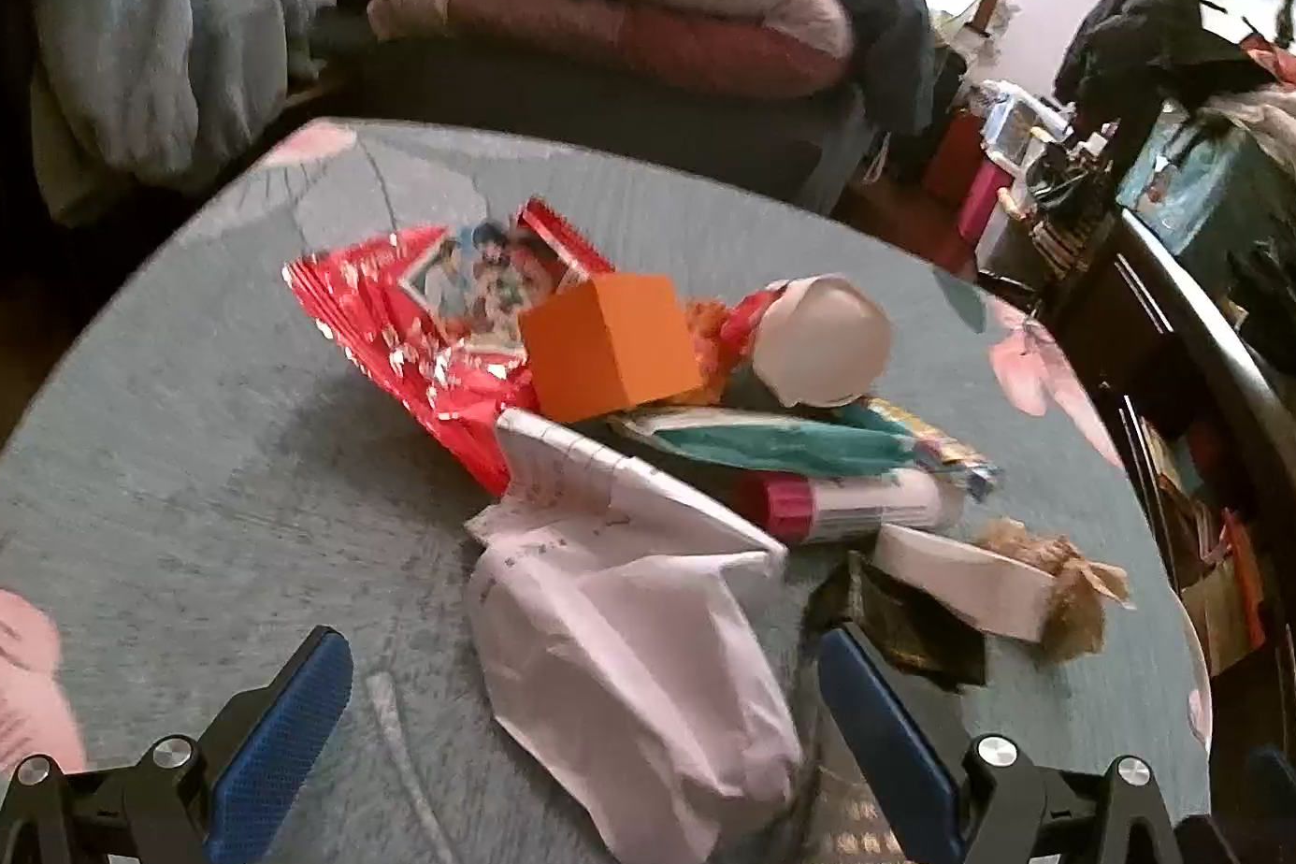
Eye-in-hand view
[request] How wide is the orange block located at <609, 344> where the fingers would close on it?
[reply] 4.5 centimeters.
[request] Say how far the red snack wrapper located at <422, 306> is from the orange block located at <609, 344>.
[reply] 6.4 centimeters.
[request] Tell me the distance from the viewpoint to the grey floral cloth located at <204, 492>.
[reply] 14.1 centimeters.
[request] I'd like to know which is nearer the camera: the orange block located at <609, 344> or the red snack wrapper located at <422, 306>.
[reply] The orange block.
